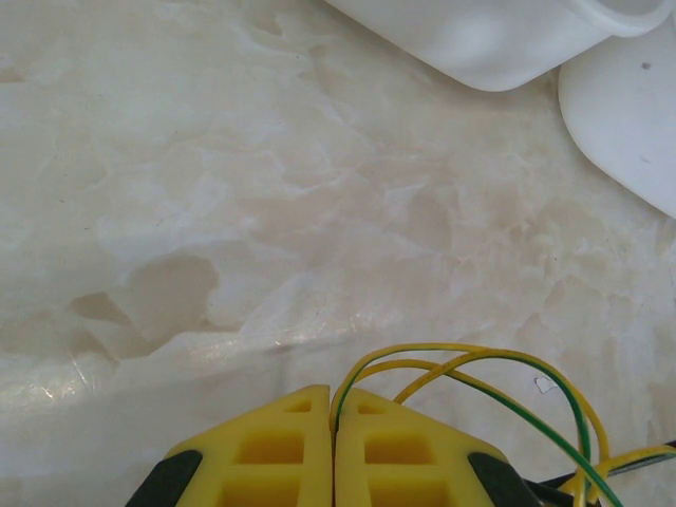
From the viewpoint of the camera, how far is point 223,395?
0.407 ft

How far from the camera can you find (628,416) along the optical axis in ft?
0.648

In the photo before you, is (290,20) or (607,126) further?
(607,126)

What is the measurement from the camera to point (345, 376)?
14.1 cm

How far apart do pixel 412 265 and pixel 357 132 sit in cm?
5.6

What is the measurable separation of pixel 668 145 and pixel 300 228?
168mm

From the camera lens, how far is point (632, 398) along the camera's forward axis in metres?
0.201

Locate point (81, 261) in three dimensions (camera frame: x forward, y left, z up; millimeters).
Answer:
(115, 69, -1)

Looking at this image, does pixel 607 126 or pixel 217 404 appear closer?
pixel 217 404

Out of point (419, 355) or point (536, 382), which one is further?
point (536, 382)

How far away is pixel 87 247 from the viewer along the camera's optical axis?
116 mm

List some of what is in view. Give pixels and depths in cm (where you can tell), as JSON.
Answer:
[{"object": "yellow-green cable", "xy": [490, 354]}, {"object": "counter", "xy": [211, 211], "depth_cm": 13.3}]

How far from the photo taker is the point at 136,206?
0.124 meters

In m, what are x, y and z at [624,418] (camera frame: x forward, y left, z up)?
(0.196, -0.140, -0.077)

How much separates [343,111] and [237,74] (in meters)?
0.042

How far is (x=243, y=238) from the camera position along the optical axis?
13.5cm

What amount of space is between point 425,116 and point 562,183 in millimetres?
86

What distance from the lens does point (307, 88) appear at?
15.7 cm
